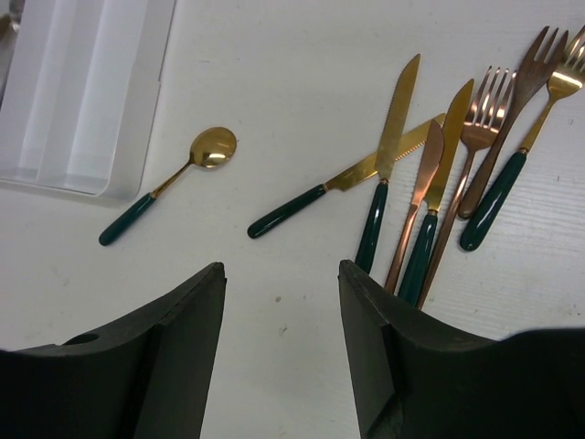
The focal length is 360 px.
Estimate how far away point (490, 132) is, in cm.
28.1
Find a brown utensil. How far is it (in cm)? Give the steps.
Position in the image: (535, 70)
Edge pixels: (463, 196), (558, 30)
Apparent size = √((558 - 463)² + (196 - 30)²) = 191 px
Actual size ≈ 14.7 cm
Depth = focal length · actual size / apparent size = 360 · 14.7 / 191 = 27.7 cm
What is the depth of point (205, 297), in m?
0.115
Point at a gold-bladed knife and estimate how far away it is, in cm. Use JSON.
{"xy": [358, 173], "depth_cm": 31.1}
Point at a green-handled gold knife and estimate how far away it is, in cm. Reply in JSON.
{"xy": [388, 145], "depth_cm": 30.5}
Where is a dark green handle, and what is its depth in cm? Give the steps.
Position in the image: (480, 223)
Edge pixels: (464, 250), (520, 153)
Apparent size = √((520 - 464)² + (250 - 153)²) = 112 px
Actual size ≈ 8.4 cm
Depth = focal length · actual size / apparent size = 360 · 8.4 / 112 = 27.0 cm
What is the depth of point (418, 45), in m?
0.309
